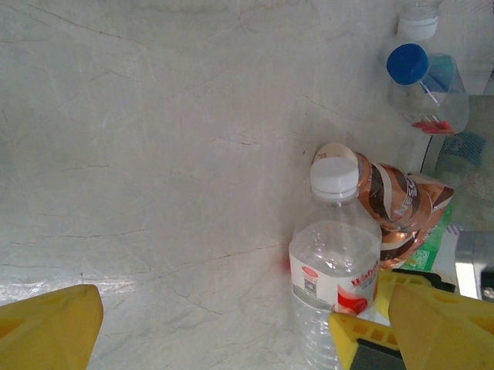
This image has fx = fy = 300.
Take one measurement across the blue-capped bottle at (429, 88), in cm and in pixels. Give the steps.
True span ~ 7.4 cm
Endpoints: (389, 92), (463, 86)
Apparent span = sqrt((463 - 389)**2 + (92 - 86)**2) = 74 px
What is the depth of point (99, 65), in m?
0.125
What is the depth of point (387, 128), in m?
0.341
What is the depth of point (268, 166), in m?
0.217
